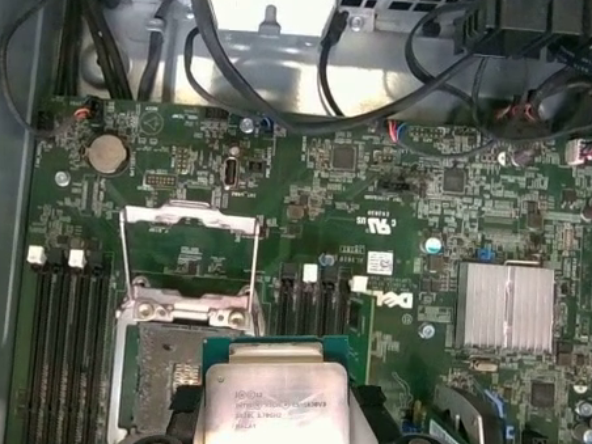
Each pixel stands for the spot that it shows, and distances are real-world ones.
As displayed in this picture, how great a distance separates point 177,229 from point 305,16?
12.7cm

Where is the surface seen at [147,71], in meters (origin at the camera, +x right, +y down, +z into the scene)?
(-0.082, -0.083, 0.278)

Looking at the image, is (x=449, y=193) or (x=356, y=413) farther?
(x=449, y=193)

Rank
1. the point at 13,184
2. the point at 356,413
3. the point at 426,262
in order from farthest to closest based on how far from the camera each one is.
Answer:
the point at 426,262
the point at 13,184
the point at 356,413

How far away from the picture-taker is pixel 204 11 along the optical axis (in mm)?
199

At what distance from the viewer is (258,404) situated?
0.157 meters

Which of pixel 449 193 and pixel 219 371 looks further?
pixel 449 193

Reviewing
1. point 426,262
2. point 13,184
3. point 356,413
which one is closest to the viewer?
point 356,413

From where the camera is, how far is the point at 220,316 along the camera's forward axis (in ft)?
0.853

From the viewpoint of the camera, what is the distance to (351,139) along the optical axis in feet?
0.904

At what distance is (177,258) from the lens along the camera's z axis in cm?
26.5

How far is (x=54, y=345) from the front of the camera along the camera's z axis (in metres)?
0.256

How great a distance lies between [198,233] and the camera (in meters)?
0.266

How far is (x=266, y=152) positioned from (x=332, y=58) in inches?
2.66

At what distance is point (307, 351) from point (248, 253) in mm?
107

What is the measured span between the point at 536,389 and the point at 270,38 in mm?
218

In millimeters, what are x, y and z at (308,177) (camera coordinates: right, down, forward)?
(6, -23, 273)

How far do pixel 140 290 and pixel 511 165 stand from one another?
0.665 ft

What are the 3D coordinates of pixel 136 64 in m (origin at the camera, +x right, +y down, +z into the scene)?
(-0.090, -0.089, 0.284)

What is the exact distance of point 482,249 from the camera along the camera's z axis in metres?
0.275

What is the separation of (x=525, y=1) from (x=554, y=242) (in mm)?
130

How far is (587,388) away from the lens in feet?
0.920
